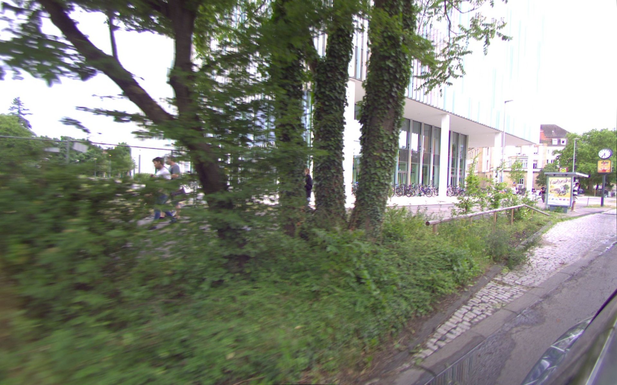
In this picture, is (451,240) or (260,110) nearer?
(260,110)

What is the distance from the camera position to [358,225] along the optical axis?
4441mm

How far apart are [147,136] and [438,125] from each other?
135ft

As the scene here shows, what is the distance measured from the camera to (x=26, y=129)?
251cm

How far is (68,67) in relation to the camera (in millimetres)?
2099

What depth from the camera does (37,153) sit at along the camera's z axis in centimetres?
277

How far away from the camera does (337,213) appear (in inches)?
206

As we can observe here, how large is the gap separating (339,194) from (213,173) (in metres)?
2.53

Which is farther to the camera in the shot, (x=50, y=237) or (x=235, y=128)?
(x=235, y=128)

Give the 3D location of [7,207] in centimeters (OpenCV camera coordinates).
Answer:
(-190, 12, 204)

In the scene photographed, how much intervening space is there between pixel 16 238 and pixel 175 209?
37.1 inches

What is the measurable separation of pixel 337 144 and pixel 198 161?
2946mm

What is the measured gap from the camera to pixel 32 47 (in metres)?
2.10

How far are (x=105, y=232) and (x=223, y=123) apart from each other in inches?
57.5

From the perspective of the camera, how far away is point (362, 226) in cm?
438

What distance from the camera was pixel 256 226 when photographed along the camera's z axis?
163 inches

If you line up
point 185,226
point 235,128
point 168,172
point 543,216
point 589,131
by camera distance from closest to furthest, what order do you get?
point 185,226 < point 235,128 < point 168,172 < point 543,216 < point 589,131

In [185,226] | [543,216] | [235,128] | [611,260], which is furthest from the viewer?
[543,216]

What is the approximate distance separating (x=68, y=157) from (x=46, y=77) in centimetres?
83

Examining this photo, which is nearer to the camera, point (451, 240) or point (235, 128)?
point (235, 128)

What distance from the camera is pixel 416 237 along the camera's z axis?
6226mm

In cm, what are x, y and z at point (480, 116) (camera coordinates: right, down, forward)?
(1937, -768, 3506)

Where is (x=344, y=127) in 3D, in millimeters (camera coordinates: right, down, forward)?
(685, -1023, 5510)
